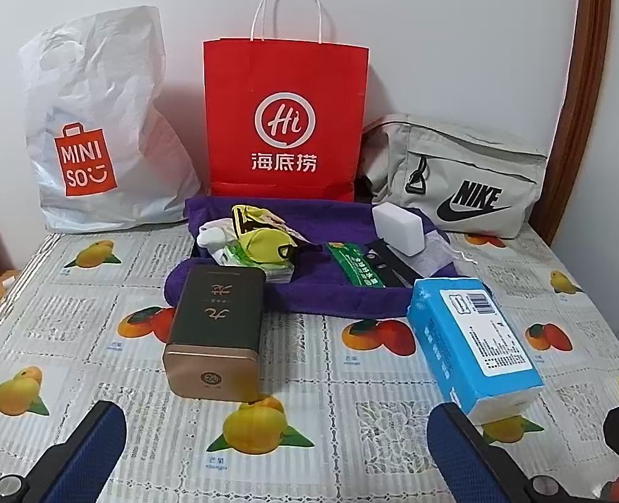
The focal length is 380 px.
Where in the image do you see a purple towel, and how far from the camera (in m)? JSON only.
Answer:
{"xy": [326, 297], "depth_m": 0.409}

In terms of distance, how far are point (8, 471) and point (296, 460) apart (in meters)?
0.260

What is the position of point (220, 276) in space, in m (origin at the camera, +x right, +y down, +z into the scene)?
(-0.086, 0.024, 0.362)

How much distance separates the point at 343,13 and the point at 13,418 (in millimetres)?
719

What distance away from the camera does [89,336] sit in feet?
1.161

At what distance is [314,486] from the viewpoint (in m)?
0.256

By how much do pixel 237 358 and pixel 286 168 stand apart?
0.347m

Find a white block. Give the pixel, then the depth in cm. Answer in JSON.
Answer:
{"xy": [398, 229], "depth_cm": 50.1}

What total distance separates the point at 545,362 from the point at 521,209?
12.43 inches

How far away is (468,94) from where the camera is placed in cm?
64.6

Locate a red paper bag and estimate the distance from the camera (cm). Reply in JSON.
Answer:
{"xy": [286, 118], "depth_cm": 52.1}

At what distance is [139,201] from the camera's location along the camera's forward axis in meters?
0.497

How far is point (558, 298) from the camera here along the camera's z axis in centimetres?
50.6

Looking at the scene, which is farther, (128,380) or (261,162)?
(261,162)

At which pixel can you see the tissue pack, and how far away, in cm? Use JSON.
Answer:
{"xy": [471, 346], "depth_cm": 32.3}

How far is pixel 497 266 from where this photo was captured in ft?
1.822

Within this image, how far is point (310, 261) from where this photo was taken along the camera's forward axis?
0.501 meters

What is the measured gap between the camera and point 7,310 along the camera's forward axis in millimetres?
366

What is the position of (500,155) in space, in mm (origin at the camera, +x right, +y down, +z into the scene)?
(333, -175, 588)

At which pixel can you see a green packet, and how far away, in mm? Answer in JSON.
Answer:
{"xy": [354, 266], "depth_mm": 488}

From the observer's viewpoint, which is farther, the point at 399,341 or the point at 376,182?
the point at 376,182

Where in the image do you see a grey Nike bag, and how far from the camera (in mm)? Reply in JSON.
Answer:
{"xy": [462, 179], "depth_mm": 576}

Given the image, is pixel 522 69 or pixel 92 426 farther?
pixel 522 69
